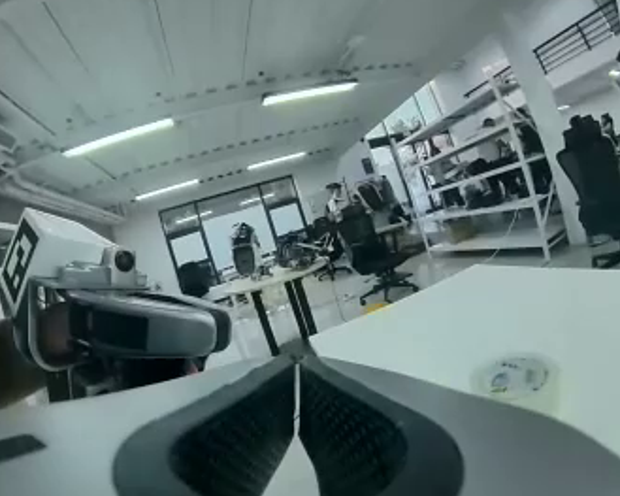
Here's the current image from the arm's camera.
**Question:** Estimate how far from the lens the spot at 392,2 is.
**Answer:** 2.00 metres

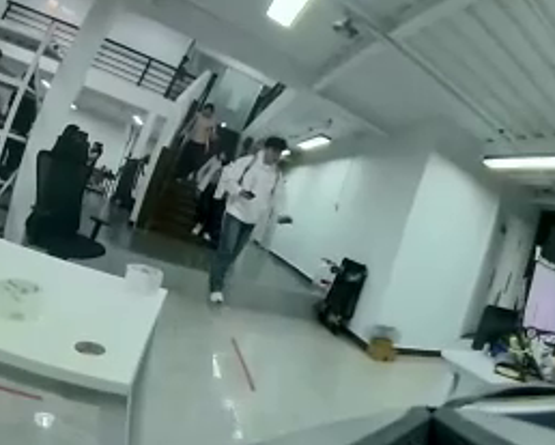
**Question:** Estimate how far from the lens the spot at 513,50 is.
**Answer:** 1.70 metres

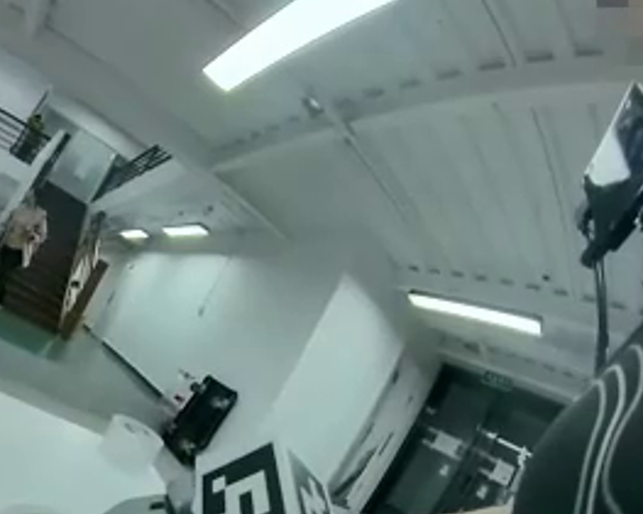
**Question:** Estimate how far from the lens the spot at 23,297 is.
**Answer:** 3.88 metres

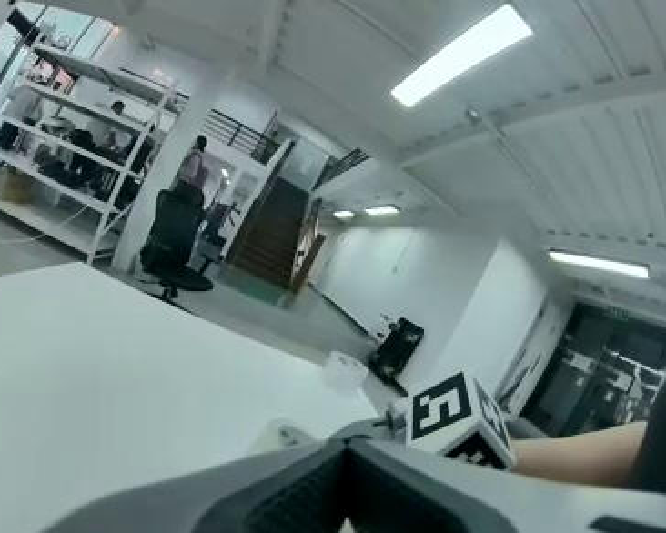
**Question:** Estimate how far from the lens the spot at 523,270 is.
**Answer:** 2.95 metres

